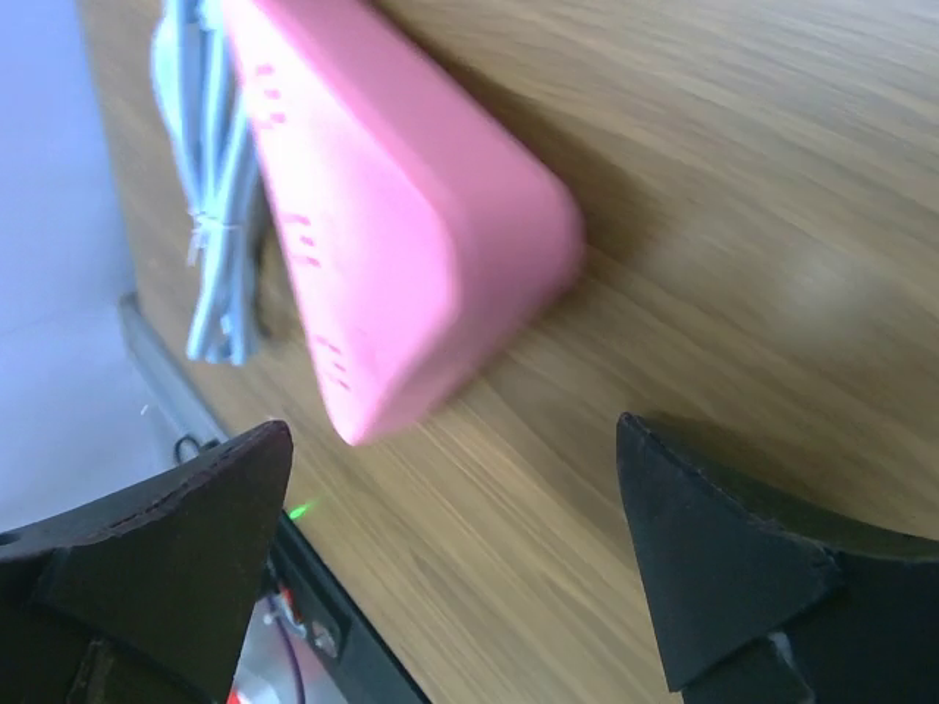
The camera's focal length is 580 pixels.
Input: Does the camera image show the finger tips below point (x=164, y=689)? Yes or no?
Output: No.
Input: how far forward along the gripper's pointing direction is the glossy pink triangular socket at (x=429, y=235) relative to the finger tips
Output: It's 0.6 centimetres.
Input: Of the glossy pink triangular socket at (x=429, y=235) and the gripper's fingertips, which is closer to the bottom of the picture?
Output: The gripper's fingertips are closer to the bottom edge than the glossy pink triangular socket at (x=429, y=235).
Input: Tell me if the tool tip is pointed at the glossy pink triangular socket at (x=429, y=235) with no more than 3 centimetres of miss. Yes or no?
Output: no
